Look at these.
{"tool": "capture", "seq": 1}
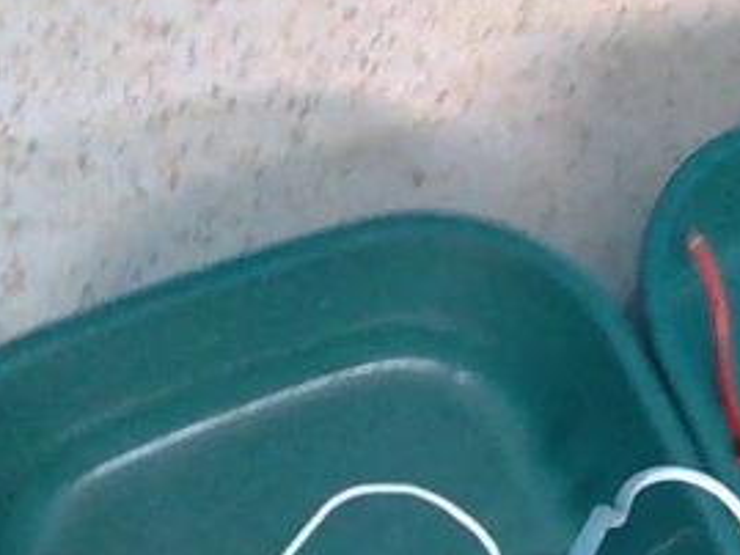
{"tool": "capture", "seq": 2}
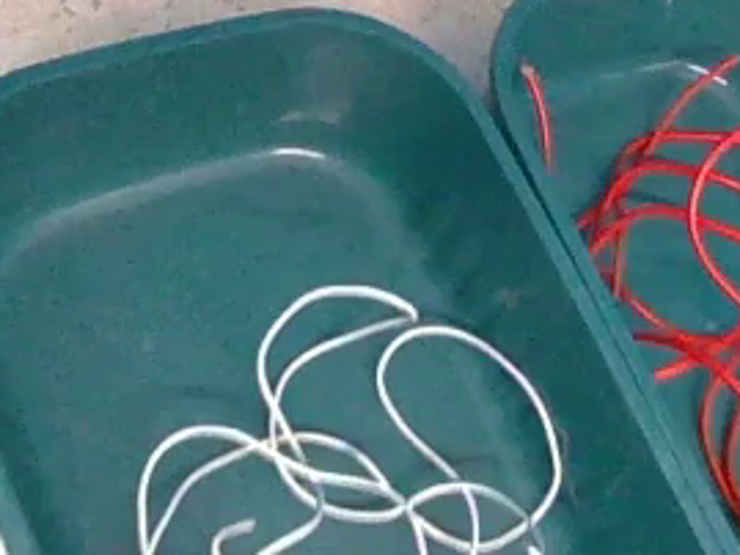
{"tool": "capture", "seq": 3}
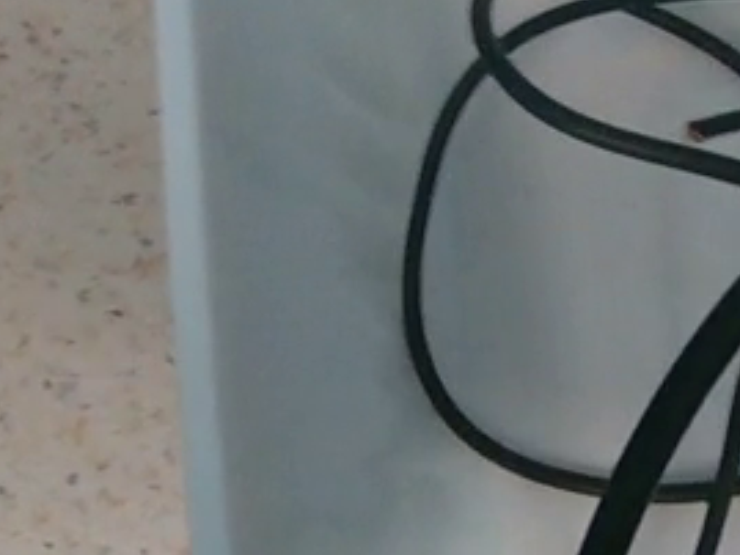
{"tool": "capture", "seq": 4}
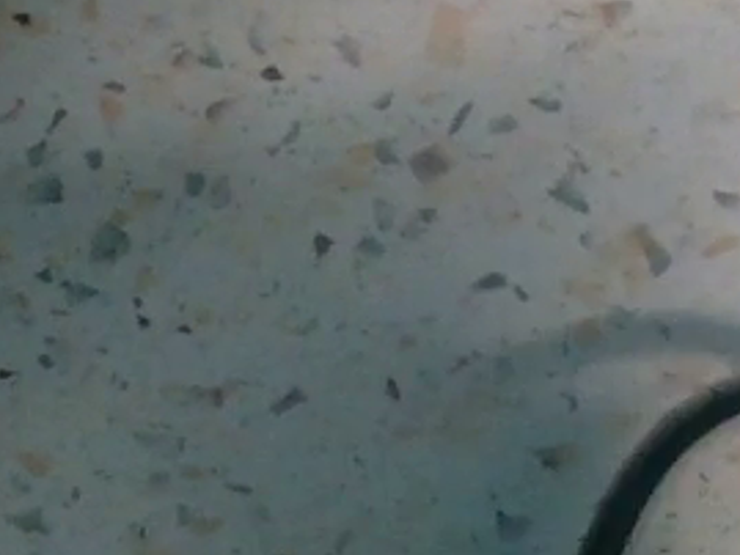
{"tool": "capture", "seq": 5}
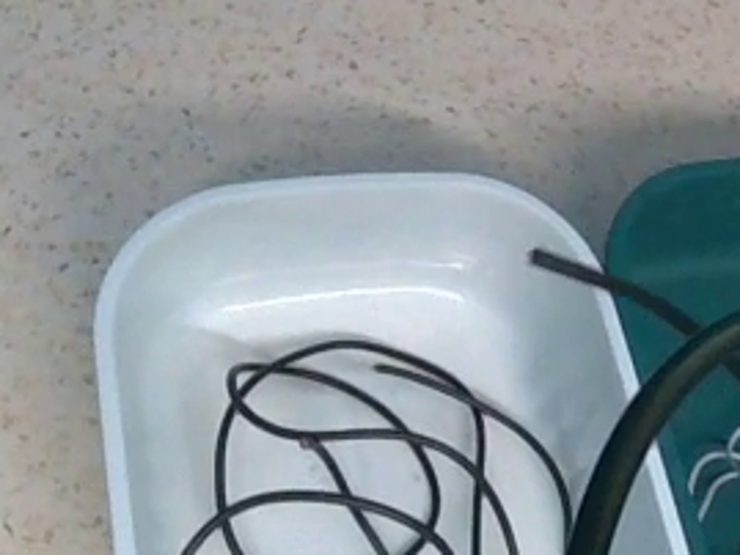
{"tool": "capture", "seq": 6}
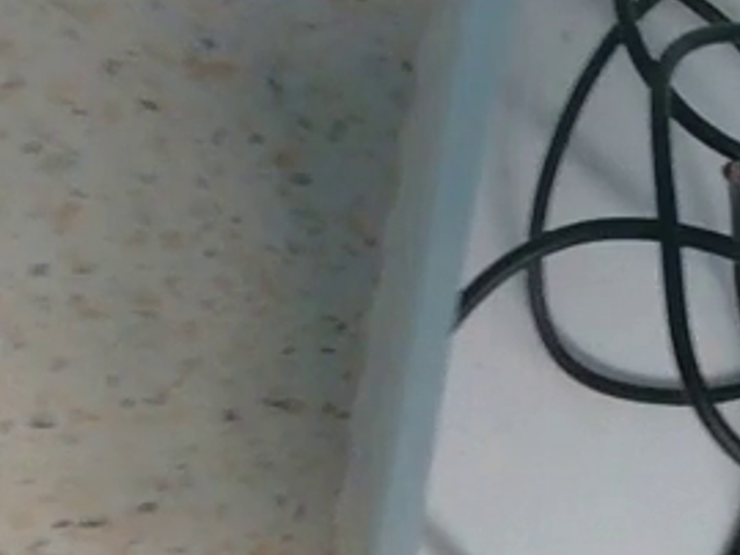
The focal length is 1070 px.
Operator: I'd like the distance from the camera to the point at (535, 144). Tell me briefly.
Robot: The depth is 19 centimeters.
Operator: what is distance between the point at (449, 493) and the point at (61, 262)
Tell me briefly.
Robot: Close to 7 centimeters.
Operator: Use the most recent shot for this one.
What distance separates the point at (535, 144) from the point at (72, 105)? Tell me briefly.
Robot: About 8 centimeters, straight-line.
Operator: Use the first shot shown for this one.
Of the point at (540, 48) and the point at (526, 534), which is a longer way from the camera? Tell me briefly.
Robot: The point at (540, 48) is further away.
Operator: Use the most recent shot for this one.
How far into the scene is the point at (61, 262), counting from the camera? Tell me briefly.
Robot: It's about 18 centimeters away.
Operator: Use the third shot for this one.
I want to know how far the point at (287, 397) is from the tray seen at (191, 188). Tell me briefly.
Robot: About 3 centimeters.
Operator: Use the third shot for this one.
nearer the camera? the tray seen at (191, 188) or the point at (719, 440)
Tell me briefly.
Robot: The tray seen at (191, 188).
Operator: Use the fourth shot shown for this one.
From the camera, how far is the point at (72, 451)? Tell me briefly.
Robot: The camera is 10 centimeters from the point at (72, 451).
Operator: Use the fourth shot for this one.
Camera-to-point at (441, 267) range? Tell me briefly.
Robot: About 9 centimeters.
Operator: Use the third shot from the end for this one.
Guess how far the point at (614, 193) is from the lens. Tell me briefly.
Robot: Roughly 9 centimeters.
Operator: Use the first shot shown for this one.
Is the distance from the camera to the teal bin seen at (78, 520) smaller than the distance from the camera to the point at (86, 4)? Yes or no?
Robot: Yes.
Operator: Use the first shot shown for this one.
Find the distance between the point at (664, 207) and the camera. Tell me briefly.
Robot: It's roughly 25 centimeters from the lens.
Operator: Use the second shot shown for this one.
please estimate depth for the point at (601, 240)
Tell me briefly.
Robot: Around 38 centimeters.
